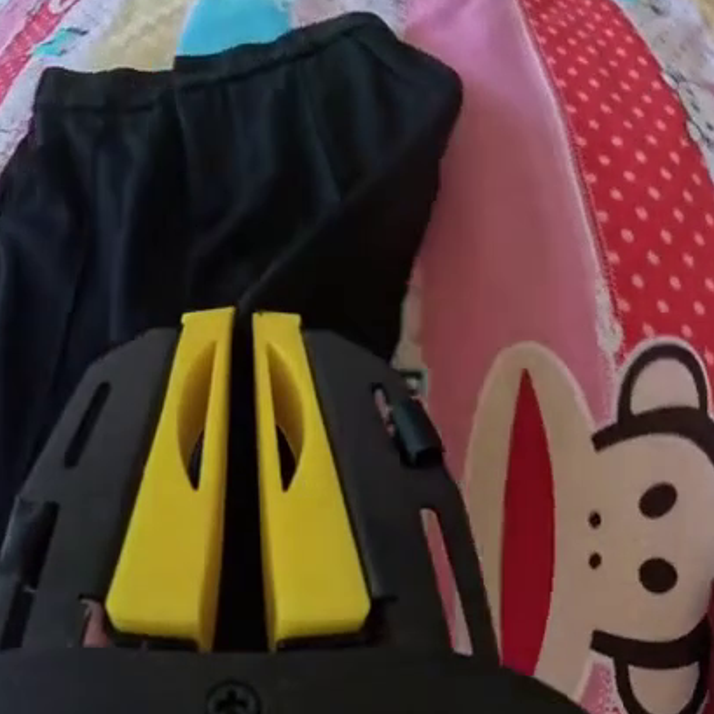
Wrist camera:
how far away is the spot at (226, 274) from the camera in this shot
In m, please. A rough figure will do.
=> 0.29 m.
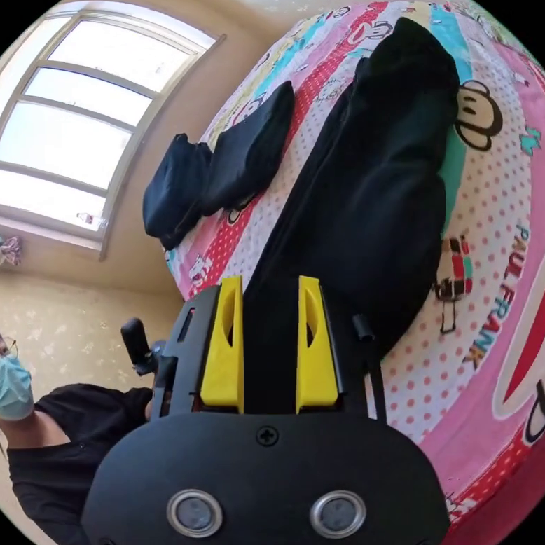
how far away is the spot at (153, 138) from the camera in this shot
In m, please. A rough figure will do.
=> 1.04 m.
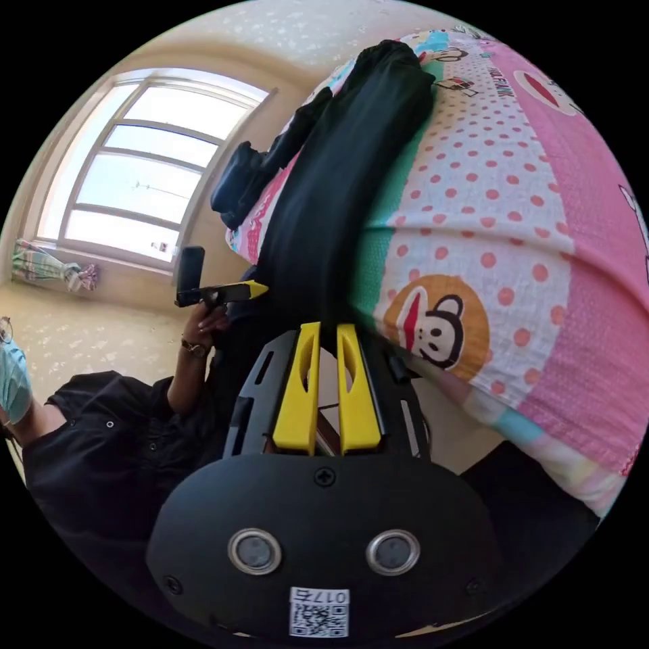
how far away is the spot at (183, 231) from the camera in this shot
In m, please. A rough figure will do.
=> 1.13 m.
